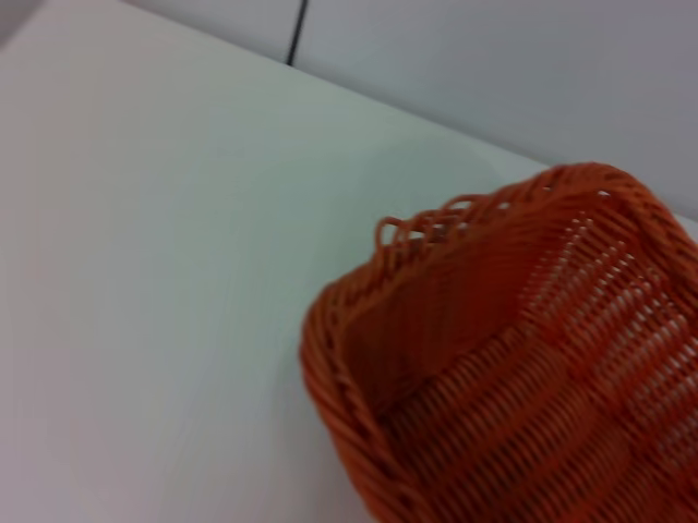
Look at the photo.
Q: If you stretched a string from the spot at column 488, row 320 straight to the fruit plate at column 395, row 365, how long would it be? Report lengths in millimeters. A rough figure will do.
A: Not in view
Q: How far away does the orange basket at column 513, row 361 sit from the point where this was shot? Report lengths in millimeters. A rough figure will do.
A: 328
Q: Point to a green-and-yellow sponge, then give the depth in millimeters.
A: Not in the image
